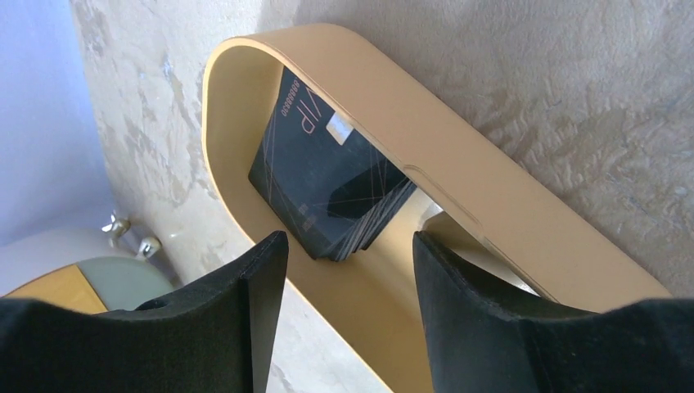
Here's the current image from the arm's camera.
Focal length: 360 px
(1) At what distance from the camera does the point at (73, 160) appear? Report lengths in centimetres. Leave out the unit.
Solution: 48.3
(2) I'm wondering how far the point at (570, 96) is from the point at (174, 280). Report lengths in centimetres. Leave out the unit.
Solution: 56.3
(3) What depth does the camera see the point at (570, 96) at? Report lengths in centimetres. Leave out the unit.
Solution: 9.7
